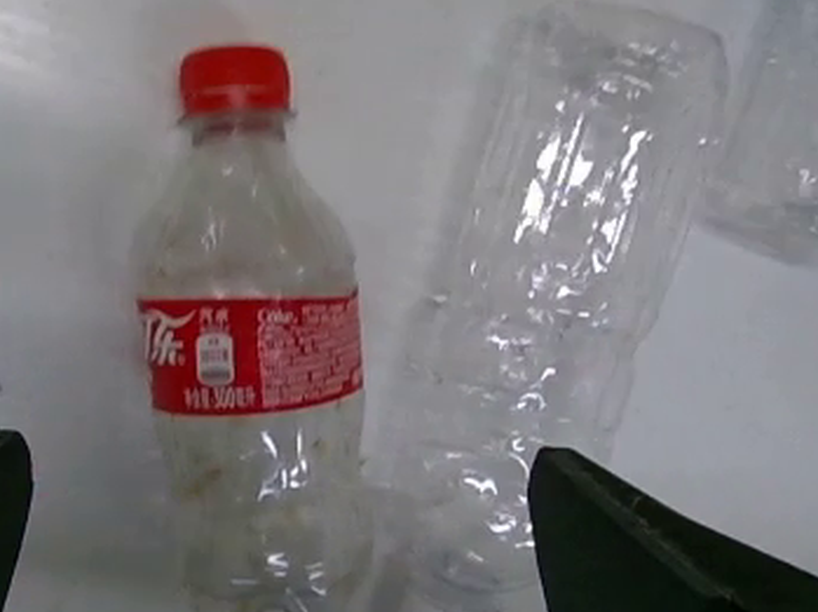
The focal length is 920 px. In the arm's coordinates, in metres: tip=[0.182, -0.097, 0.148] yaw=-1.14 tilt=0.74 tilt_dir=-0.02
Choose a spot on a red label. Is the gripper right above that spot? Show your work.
Red label: pixel (226, 357)
Spot straight below the gripper: (144, 335)
Offset right in the picture ≈ 0.017 m
Offset up in the picture ≈ -0.003 m
Picture right, in the arm's axes = (cos(yaw), sin(yaw)) = (cos(-1.14), sin(-1.14)) = (0.418, -0.909)
Picture up, in the arm's axes = (-sin(yaw), cos(yaw)) = (0.909, 0.418)
Move = offset right × picture right + offset up × picture up = 0.017 × (0.418, -0.909) + (-0.003) × (0.909, 0.418) = (0.004, -0.017) m
New position = tip + move = (0.182, -0.097) + (0.004, -0.017) = (0.186, -0.114) m
Distance to move = √(0.004² + (-0.017)²) = 0.017 m
Lined up (within 0.02 m)? 0.017 < 0.02, so yes
